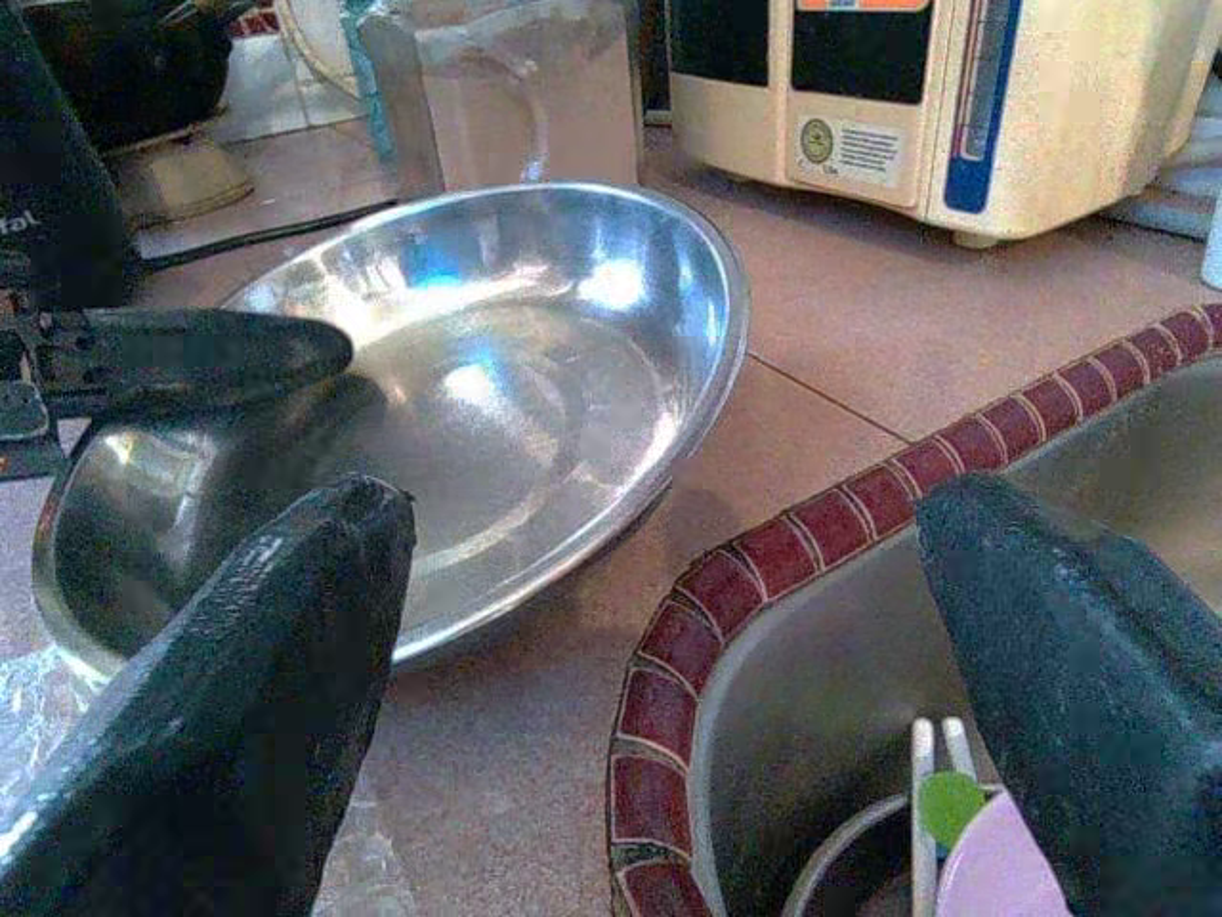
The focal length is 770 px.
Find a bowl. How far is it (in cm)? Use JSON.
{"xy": [478, 390], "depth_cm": 23.8}
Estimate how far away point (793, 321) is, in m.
0.30
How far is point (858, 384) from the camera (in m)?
0.26
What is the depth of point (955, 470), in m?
0.22
